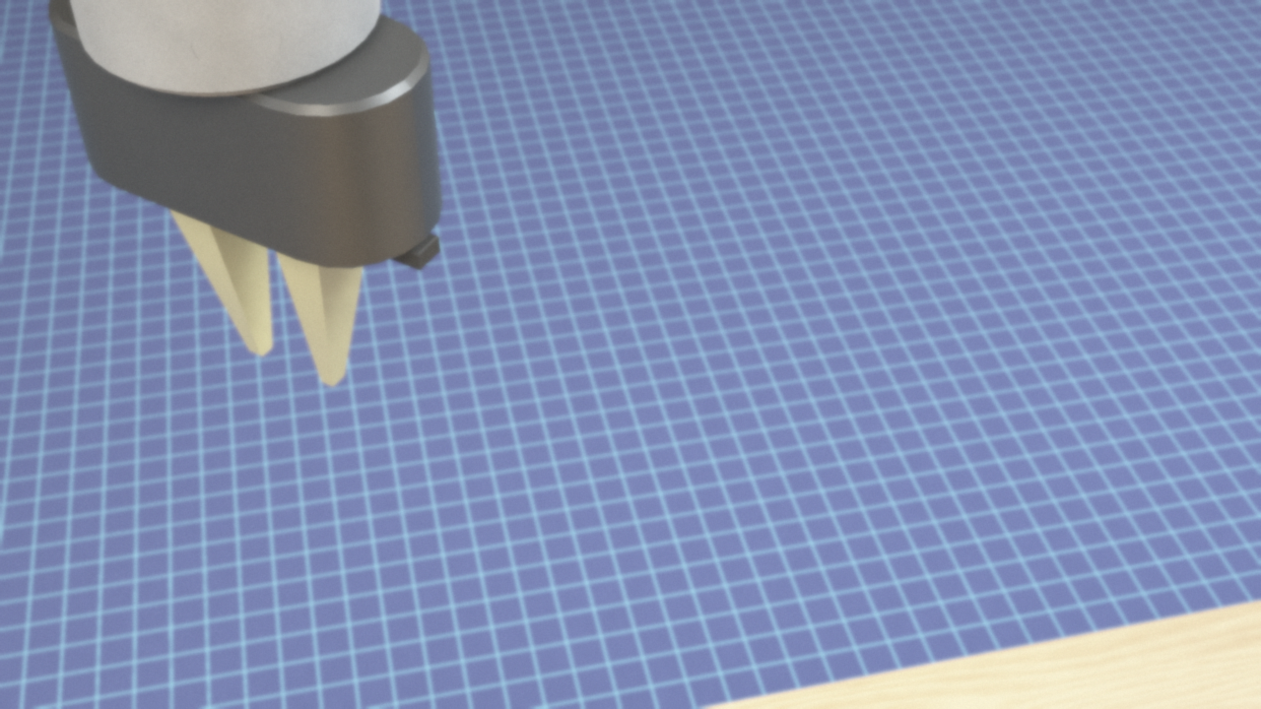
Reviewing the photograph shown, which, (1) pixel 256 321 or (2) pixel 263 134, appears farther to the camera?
(1) pixel 256 321

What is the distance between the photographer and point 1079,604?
1433 millimetres

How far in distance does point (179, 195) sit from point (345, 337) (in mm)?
69

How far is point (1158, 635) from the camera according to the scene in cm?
54.7

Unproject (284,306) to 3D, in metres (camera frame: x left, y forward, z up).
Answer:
(0.399, 1.743, 0.055)

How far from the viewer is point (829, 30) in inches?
87.28

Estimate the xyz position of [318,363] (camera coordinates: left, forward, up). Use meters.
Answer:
(0.092, 0.444, -0.003)

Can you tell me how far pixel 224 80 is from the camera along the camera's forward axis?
348 millimetres

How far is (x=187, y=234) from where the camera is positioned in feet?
1.40

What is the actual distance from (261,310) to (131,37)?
124 millimetres

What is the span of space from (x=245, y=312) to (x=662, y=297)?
1.33 meters

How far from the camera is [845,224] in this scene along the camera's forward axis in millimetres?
1870

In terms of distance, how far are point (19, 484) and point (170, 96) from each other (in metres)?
1.28

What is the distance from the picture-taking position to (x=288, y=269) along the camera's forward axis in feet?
1.35

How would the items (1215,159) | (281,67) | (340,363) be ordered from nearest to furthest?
(281,67), (340,363), (1215,159)

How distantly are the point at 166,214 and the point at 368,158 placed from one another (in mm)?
1597

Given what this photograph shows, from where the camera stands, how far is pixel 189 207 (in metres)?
0.39

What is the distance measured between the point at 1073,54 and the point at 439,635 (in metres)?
1.32

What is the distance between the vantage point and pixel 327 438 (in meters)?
1.59

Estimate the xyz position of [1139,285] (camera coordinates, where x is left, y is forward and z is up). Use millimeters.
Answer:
(-602, 1787, 82)

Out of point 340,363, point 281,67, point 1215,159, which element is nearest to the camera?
point 281,67

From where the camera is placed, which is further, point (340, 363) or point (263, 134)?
point (340, 363)
